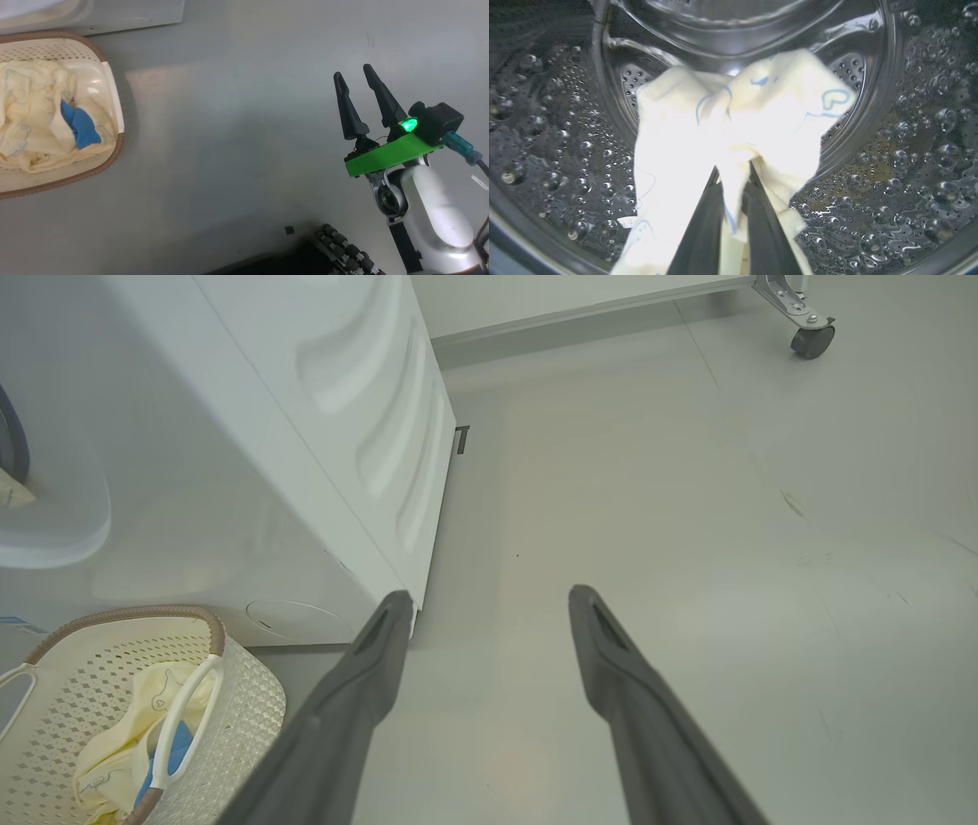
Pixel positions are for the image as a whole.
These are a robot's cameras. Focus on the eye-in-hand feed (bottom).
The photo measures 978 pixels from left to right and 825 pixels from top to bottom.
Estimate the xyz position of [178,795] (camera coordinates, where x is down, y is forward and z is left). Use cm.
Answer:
(20.4, 31.8, 25.7)

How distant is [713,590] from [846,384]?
0.447 metres

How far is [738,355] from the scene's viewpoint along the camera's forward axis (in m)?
0.693

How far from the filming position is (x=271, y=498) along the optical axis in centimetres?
27.9

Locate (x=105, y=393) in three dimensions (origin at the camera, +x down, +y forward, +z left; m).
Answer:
(-0.088, 0.214, 0.216)

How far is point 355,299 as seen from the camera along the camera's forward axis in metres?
0.386

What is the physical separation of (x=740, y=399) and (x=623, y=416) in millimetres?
184

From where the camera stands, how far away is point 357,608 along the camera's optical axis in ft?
1.332

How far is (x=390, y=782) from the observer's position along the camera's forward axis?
1.304 feet

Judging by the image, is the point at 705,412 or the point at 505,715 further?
the point at 705,412

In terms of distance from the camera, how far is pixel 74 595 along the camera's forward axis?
1.368ft

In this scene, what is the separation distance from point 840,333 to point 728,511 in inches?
19.06

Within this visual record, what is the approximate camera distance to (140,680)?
1.654 feet

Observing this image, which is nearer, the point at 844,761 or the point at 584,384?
the point at 844,761

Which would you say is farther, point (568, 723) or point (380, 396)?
point (380, 396)

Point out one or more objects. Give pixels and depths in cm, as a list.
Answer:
- white washing machine (243, 461): 25.3 cm
- basket (251, 710): 40.7 cm

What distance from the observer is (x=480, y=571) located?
1.753 feet

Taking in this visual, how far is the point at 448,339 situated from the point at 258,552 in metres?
0.670
